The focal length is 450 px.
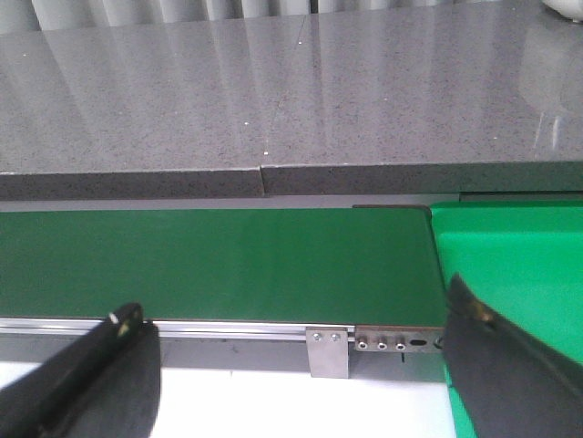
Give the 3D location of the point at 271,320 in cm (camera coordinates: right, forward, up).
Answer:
(-1.4, 36.7, -9.2)

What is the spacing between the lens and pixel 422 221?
0.444 m

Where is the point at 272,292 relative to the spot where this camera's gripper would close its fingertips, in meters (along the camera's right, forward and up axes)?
(-0.017, 0.274, -0.041)

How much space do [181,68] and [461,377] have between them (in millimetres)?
772

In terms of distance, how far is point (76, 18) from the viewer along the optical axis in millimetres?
1071

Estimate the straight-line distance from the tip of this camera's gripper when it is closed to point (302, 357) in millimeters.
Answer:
319

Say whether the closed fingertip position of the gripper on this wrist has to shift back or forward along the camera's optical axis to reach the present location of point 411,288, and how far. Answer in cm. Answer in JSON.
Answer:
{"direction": "forward", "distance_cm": 26.4}

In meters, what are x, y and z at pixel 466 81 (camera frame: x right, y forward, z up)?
(0.251, 0.636, 0.178)

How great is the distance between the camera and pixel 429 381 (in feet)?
1.268

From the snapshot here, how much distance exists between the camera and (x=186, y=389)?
0.403 m

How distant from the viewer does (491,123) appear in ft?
1.755

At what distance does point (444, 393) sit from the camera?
0.377 meters

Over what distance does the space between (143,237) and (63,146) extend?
0.221m

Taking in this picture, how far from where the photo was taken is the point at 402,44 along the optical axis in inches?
30.94

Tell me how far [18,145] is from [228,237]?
353mm

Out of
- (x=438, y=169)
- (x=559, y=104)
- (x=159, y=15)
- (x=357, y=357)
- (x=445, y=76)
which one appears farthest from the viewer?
(x=159, y=15)

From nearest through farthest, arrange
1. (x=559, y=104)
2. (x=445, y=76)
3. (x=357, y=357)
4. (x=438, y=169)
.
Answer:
(x=357, y=357) → (x=438, y=169) → (x=559, y=104) → (x=445, y=76)

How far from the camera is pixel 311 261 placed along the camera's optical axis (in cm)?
41.6

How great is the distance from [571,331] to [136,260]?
0.410 m

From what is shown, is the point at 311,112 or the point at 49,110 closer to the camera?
the point at 311,112

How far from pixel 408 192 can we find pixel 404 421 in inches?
9.46

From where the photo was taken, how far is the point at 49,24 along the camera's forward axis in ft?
3.549

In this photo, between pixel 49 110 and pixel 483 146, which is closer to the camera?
pixel 483 146

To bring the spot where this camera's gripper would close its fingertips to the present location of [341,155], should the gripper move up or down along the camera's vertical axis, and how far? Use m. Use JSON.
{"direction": "up", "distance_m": 0.092}

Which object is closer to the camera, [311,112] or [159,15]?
[311,112]

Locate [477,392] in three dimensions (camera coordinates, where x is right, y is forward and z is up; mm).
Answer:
(41, 98, -40)

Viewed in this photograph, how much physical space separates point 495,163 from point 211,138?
332 millimetres
